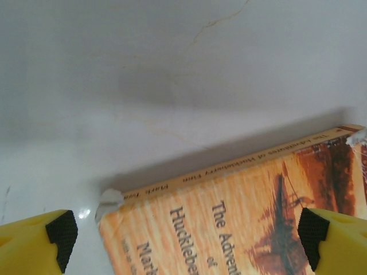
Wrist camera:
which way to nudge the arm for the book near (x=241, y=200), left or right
right
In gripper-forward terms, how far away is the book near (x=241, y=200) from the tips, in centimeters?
3.5 cm
